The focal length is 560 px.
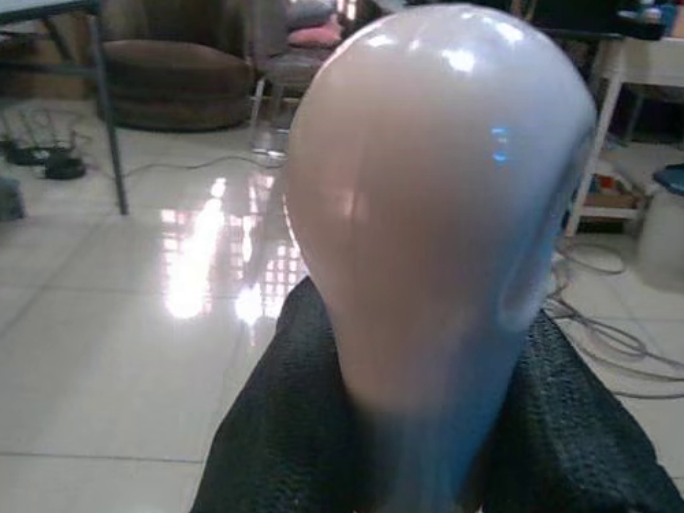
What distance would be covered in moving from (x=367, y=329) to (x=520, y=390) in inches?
0.80

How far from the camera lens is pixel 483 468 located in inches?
2.70

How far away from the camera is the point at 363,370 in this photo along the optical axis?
6.2 cm

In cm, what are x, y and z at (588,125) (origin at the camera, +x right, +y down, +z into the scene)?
(2.8, -1.5, 6.4)

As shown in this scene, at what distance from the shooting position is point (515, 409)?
64 mm

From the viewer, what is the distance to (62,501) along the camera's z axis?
88.0cm

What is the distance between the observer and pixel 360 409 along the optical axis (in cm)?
6.5

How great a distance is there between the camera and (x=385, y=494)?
72 millimetres

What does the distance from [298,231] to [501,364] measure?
0.03 m

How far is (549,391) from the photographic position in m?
0.06

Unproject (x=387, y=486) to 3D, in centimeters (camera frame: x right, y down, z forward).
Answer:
(0.6, 2.9, 7.0)

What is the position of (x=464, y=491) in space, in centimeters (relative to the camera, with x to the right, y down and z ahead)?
(1.5, 3.0, 7.0)

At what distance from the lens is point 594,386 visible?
0.07m

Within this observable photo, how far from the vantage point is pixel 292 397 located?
0.06m
